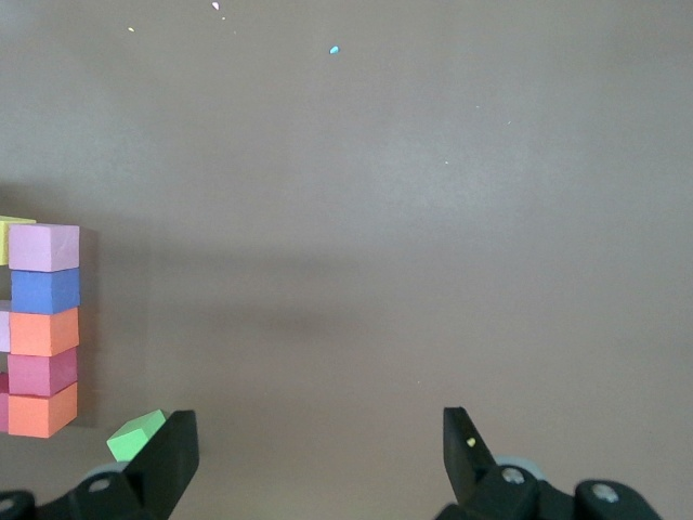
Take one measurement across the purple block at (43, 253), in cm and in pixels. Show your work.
Real size ≈ 6.4 cm
Edges: (43, 224), (43, 271)
Apparent size = 271 - 224 = 47 px
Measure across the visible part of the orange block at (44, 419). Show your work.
Real size ≈ 5.9 cm
Edges: (40, 397), (48, 437)
Apparent size = sqrt((48 - 40)^2 + (437 - 397)^2) = 41 px
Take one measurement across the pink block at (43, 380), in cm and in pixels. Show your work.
Real size ≈ 5.7 cm
Edges: (41, 356), (45, 395)
Apparent size = sqrt((45 - 41)^2 + (395 - 356)^2) = 39 px
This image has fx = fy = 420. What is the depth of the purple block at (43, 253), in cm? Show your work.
Depth = focal length * real size / apparent size = 420 * 6.4 / 47 = 57.2 cm
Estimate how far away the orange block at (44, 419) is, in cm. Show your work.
Depth = focal length * real size / apparent size = 420 * 5.9 / 41 = 60.4 cm
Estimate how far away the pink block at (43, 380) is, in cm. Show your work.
Depth = focal length * real size / apparent size = 420 * 5.7 / 39 = 61.4 cm
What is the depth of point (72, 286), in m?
0.62
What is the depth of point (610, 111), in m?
0.57
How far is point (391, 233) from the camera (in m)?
0.61
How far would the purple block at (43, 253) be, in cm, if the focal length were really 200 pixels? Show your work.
Depth = focal length * real size / apparent size = 200 * 6.4 / 47 = 27.2 cm
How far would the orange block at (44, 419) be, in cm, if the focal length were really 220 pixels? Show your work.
Depth = focal length * real size / apparent size = 220 * 5.9 / 41 = 31.7 cm
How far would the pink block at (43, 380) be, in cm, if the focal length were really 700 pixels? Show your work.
Depth = focal length * real size / apparent size = 700 * 5.7 / 39 = 102.3 cm
